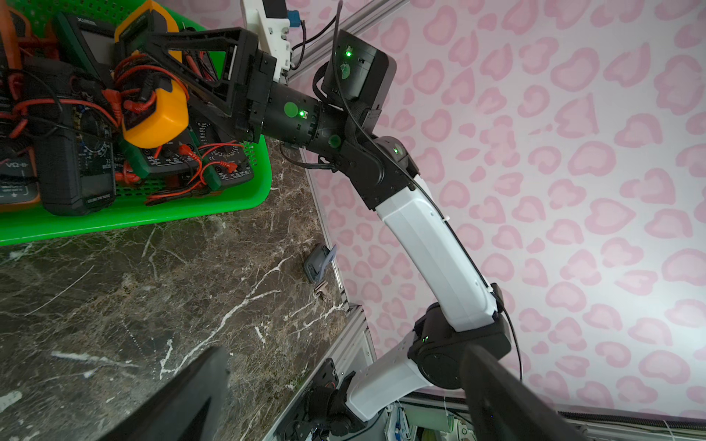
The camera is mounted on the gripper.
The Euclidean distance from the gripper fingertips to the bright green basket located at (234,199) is 33.5 cm.
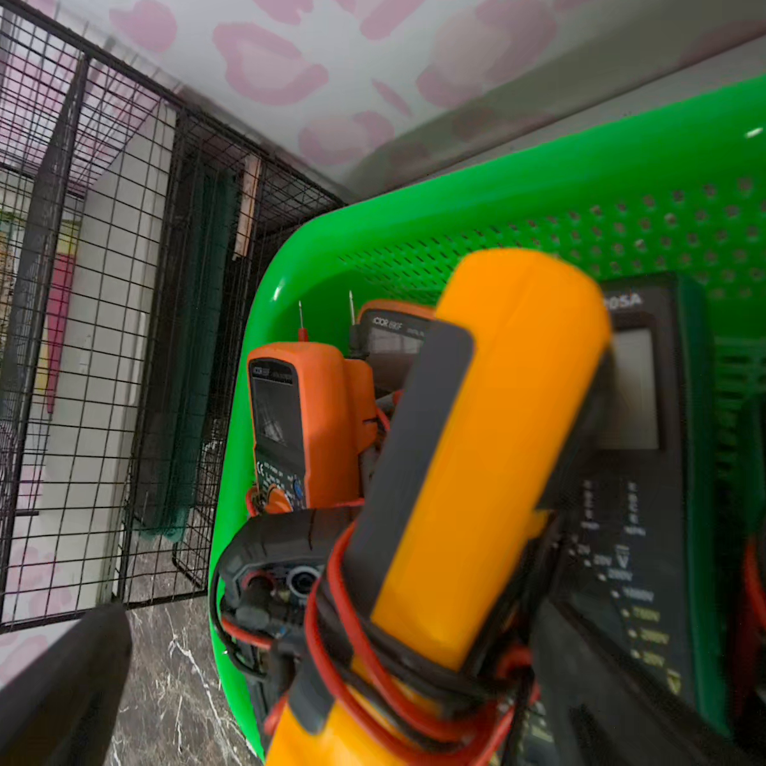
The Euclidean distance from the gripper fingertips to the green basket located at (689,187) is 15.0 cm.
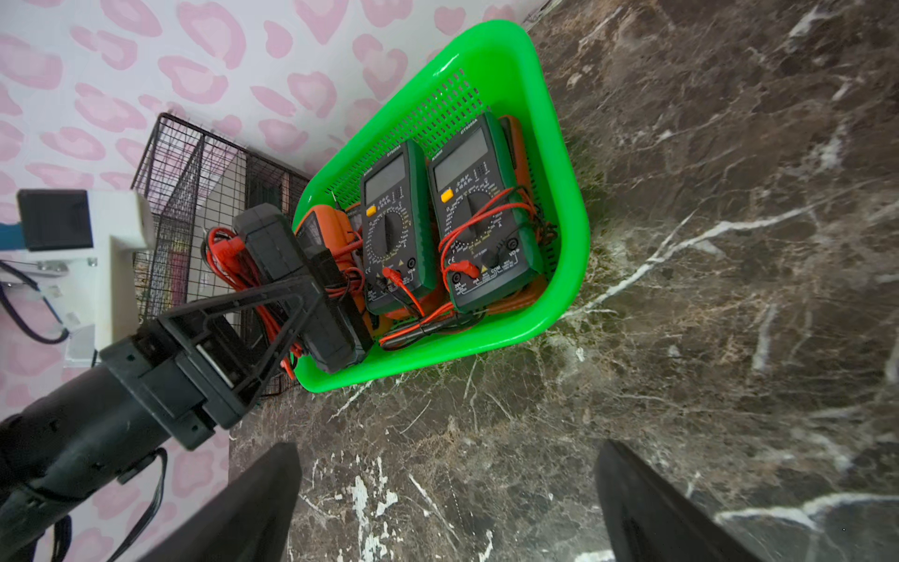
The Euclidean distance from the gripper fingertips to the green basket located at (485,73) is 32.1 cm.
